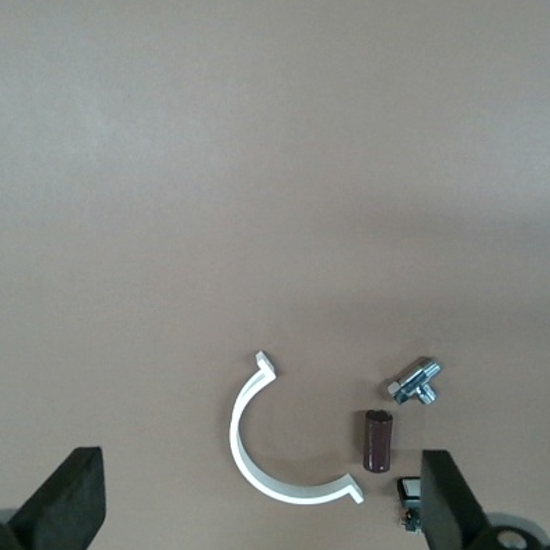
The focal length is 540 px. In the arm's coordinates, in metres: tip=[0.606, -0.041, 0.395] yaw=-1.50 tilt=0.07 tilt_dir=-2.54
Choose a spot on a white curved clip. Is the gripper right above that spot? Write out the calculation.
White curved clip: at (245, 461)
Where the gripper would land: (271, 279)
Gap right in the image ≈ -0.034 m
Gap up in the image ≈ -0.197 m
Image right, in the arm's axes = (cos(yaw), sin(yaw)) = (cos(-1.50), sin(-1.50)) = (0.071, -0.997)
Image up, in the arm's axes = (-sin(yaw), cos(yaw)) = (0.997, 0.071)
Move = gap right × image right + gap up × image up = -0.034 × (0.071, -0.997) + (-0.197) × (0.997, 0.071) = (-0.199, 0.020) m
Target = tip + move = (0.606, -0.041) + (-0.199, 0.020) = (0.407, -0.021) m
Length of the move = √((-0.199)² + 0.020²) = 0.200 m
Lined up (within 0.02 m)? 0.200 ≥ 0.02, so no
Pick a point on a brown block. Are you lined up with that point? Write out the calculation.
Brown block: at (377, 440)
Where the gripper would land: (271, 279)
Gap right in the image ≈ 0.108 m
Gap up in the image ≈ -0.176 m
Image right, in the arm's axes = (cos(yaw), sin(yaw)) = (cos(-1.50), sin(-1.50)) = (0.071, -0.997)
Image up, in the arm's axes = (-sin(yaw), cos(yaw)) = (0.997, 0.071)
Move = gap right × image right + gap up × image up = 0.108 × (0.071, -0.997) + (-0.176) × (0.997, 0.071) = (-0.168, -0.120) m
Target = tip + move = (0.606, -0.041) + (-0.168, -0.120) = (0.438, -0.161) m
Length of the move = √((-0.168)² + (-0.120)²) = 0.206 m
Lined up (within 0.02 m)? 0.206 ≥ 0.02, so no
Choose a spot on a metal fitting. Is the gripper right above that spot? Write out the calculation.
Metal fitting: at (415, 382)
Where the gripper would land: (271, 279)
Gap right in the image ≈ 0.149 m
Gap up in the image ≈ -0.113 m
Image right, in the arm's axes = (cos(yaw), sin(yaw)) = (cos(-1.50), sin(-1.50)) = (0.071, -0.997)
Image up, in the arm's axes = (-sin(yaw), cos(yaw)) = (0.997, 0.071)
Move = gap right × image right + gap up × image up = 0.149 × (0.071, -0.997) + (-0.113) × (0.997, 0.071) = (-0.102, -0.157) m
Target = tip + move = (0.606, -0.041) + (-0.102, -0.157) = (0.504, -0.198) m
Length of the move = √((-0.102)² + (-0.157)²) = 0.187 m
Lined up (within 0.02 m)? 0.187 ≥ 0.02, so no
